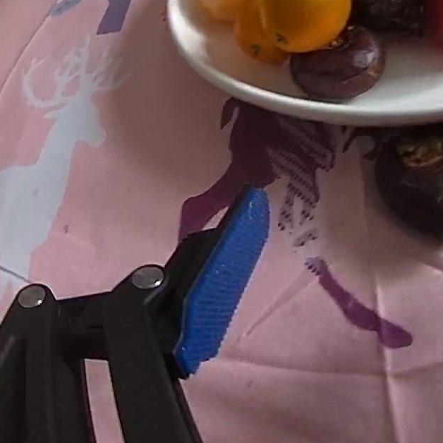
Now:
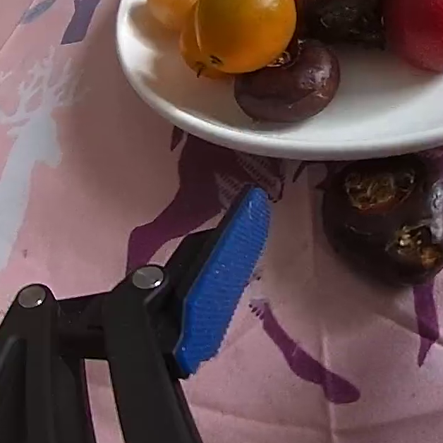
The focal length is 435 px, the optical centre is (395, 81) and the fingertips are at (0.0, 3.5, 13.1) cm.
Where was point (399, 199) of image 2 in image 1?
out of view
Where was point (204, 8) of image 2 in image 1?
out of view
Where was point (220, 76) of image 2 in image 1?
[274, 58]
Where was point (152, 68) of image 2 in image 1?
[205, 51]
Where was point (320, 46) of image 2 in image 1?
[368, 32]
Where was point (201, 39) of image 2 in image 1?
[267, 21]
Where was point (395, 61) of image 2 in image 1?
[432, 46]
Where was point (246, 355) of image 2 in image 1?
[303, 309]
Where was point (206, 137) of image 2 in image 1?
[271, 108]
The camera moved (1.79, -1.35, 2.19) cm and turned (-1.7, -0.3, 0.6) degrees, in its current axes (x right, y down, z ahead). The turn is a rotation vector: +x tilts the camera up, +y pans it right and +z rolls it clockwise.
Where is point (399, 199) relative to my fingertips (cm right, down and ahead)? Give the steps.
Match in image 1: out of view, so can't triangulate
Estimated depth ≈ 12.9 cm
Right of the camera = (x - centre x) × depth / focal length = (399 - 395) × 12.9 / 435 = 0.1 cm
Down from the camera = (y - centre y) × depth / focal length = (199 - 81) × 12.9 / 435 = 3.5 cm
From the fingertips = (right, down, depth) - fingertips = (0.1, 3.5, 12.9) - (0.0, 3.5, 13.1) = (0.1, 0.0, -0.2) cm
Between the fingers? yes
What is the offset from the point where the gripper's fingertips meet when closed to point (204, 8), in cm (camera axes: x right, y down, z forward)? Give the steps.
Match in image 1: out of view, so can't triangulate
Estimated depth ≈ 13.6 cm
Right of the camera ≈ -6.5 cm
Down from the camera ≈ -2.5 cm
From the fingertips = (right, down, depth) - fingertips = (-6.5, -2.5, 13.6) - (0.0, 3.5, 13.1) = (-6.5, -6.0, 0.5) cm
Between the fingers? no
